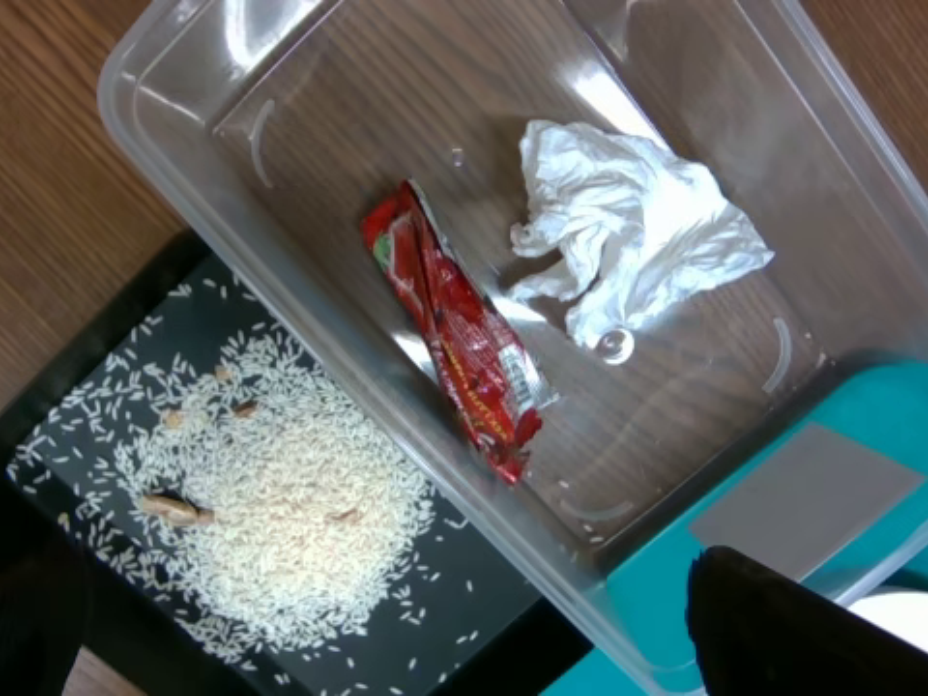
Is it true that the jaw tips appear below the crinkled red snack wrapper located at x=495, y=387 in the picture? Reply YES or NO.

YES.

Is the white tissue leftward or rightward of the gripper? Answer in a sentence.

I'm going with right.

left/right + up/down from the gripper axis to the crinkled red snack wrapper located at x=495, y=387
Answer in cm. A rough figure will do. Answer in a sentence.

The in-plane displacement from the gripper axis to the crinkled red snack wrapper located at x=495, y=387 amounts to 5 cm right and 7 cm down.

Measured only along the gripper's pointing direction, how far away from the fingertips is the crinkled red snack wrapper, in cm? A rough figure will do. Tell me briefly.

Around 18 cm to go.

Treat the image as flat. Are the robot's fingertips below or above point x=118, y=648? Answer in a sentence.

In the image, the robot's fingertips are above point x=118, y=648.

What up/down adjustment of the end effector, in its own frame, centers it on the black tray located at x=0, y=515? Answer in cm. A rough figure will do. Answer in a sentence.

The gripper's vertical error to the black tray located at x=0, y=515, expressed in its own frame, is 13 cm down.

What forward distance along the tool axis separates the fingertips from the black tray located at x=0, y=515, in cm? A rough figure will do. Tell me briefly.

16 cm in the pointing direction.

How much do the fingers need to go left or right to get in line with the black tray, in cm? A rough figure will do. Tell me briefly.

19 cm left to line up with the black tray.

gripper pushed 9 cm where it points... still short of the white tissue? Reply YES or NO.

YES

